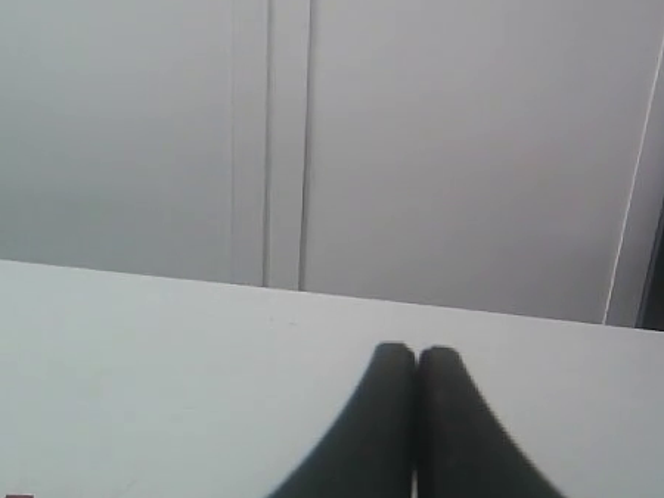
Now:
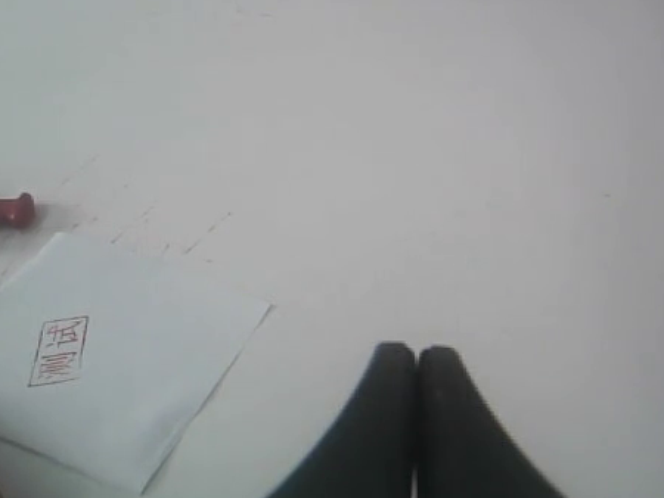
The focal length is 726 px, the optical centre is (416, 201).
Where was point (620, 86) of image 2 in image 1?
[591, 435]
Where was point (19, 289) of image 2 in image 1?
out of view
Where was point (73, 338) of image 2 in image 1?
out of view
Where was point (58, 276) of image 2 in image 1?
out of view
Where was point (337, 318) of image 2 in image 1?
out of view
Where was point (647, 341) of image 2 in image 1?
out of view
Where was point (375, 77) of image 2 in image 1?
hidden
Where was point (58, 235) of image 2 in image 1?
out of view
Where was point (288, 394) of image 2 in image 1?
out of view
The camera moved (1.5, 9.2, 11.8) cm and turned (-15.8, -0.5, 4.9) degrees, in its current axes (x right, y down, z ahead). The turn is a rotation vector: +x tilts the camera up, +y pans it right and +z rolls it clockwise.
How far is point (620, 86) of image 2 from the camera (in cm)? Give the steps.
In image 1: (591, 435)
Lens distortion: small
With the camera's turn undone = (591, 435) rotated by (15.8, 0.5, -4.9) degrees = (600, 213)
Parallax in y = 213 - 86 = 127 px
Pixels from centre = 213 - 201 = 12 px
Depth = (focal length · move down - pixels from centre · move ahead) / parallax = (726 · 9.2 - 12 · 11.8) / 127 = (6679.2 - 141.6) / 127 = 6537.6 / 127 = 51.5 cm
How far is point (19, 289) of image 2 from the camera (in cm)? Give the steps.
In image 1: out of view, so can't triangulate
Estimated depth ≈ 37.0 cm
